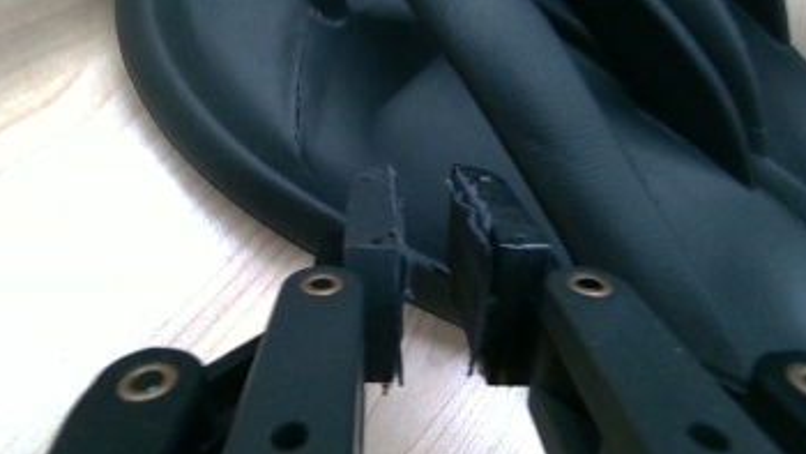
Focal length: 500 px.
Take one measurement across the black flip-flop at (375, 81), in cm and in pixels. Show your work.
True size ≈ 23.6 cm
Opposite edges: (119, 0), (789, 212)
Apparent size = √((789 - 119)² + (212 - 0)²) = 703 px
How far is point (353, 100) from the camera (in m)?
0.152
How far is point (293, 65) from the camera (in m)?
0.148
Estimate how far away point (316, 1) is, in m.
0.157
